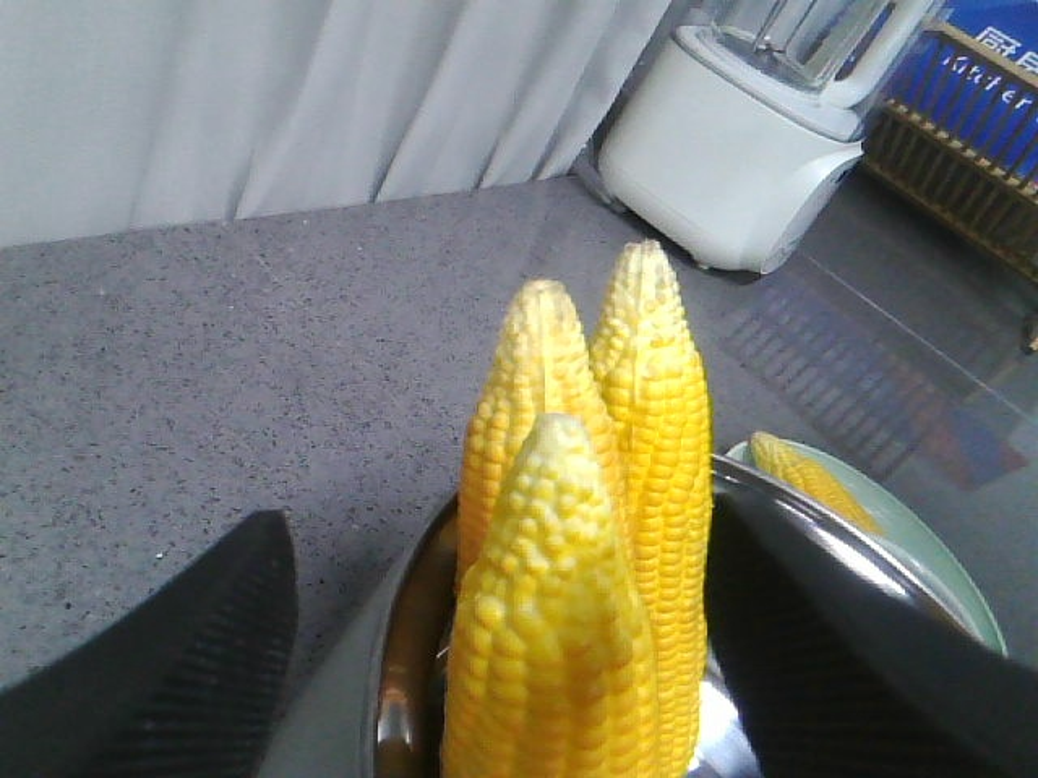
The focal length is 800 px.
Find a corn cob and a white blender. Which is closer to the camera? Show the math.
Corn cob: at (549, 663), depth ~ 14.1 cm
White blender: at (730, 146), depth ~ 71.4 cm
Depths: 14.1 < 71.4
Closer to the camera: corn cob
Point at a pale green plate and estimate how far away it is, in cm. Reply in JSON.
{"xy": [892, 519], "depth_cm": 55.1}
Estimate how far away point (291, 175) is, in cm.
53.1
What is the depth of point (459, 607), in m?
0.153
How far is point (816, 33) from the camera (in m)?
0.739
